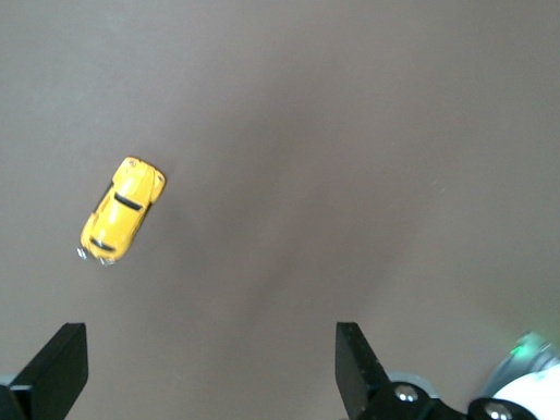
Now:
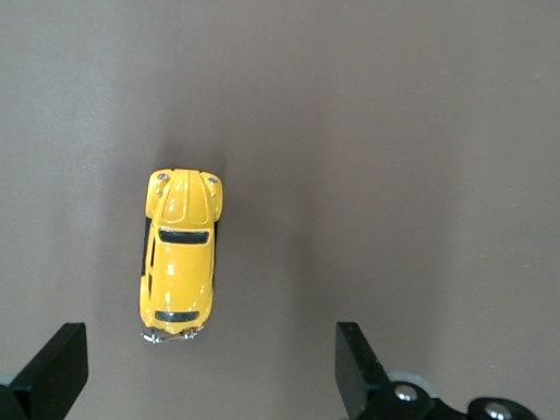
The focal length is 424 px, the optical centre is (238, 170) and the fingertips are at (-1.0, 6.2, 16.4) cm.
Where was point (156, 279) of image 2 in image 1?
[101, 219]
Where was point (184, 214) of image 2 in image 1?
[134, 191]
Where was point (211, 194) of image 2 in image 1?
[155, 186]
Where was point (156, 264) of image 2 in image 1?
[104, 211]
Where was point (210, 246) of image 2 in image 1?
[140, 215]
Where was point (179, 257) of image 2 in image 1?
[119, 213]
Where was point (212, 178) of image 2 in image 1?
[160, 177]
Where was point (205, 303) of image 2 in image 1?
[122, 245]
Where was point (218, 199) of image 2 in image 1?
[158, 191]
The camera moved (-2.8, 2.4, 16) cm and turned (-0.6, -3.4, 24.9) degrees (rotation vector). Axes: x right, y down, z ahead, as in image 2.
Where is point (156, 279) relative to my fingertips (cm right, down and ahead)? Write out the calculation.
Match in image 1: (101, 219)
Lens distortion: small
Without the rotation = (101, 219) rotated by (0.6, 3.4, -24.9) degrees = (159, 261)
Parallax in y = 261 - 279 = -18 px
Pixels from centre = 261 - 170 = 91 px
Depth = (focal length * move down - pixels from centre * move ahead) / parallax = (424 * 2.4 - 91 * 16) / (-18) = (1017.6 - 1456) / (-18) = -438.4 / (-18) = 24.4 cm
Right of the camera = (x - centre x) * depth / focal length = (156 - 238) * 24.4 / 424 = -4.7 cm
Down from the camera = (y - centre y) * depth / focal length = (279 - 170) * 24.4 / 424 = 6.3 cm
From the fingertips = (right, down, depth) - fingertips = (-4.7, 6.3, 24.4) - (-1.0, 6.2, 16.4) = (-3.7, 0.1, 8.0) cm
Would closing now pinch that exact spot? no
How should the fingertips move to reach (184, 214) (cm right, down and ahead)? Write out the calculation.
Match in image 1: (134, 191)
Lens distortion: small
Without the rotation = (134, 191) rotated by (0.6, 3.4, -24.9) degrees = (177, 222)
Parallax in y = 222 - 214 = 8 px, too small to triangulate
Depth: about 25.0 cm
Right of the camera = (x - centre x) * depth / focal length = (184 - 238) * 25.0 / 424 = -3.2 cm
Down from the camera = (y - centre y) * depth / focal length = (214 - 170) * 25.0 / 424 = 2.6 cm
From the fingertips = (right, down, depth) - fingertips = (-3.2, 2.6, 25.0) - (-1.0, 6.2, 16.4) = (-2.2, -3.6, 8.6) cm
Would closing now pinch that exact spot? no
